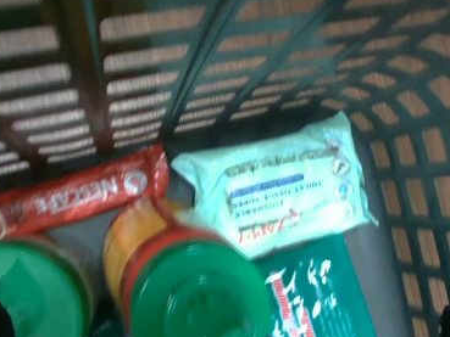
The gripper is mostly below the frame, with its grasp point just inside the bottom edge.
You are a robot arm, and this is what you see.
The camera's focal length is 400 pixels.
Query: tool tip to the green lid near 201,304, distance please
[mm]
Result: 39
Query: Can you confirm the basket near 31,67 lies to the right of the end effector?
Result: No
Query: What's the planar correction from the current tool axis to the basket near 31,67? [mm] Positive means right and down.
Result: (-53, -54)
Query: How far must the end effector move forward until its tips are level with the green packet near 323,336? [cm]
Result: 11.9
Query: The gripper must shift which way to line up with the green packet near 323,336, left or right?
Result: right
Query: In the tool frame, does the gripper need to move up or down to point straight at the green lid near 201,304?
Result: down
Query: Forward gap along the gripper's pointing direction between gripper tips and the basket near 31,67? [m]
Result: 0.036
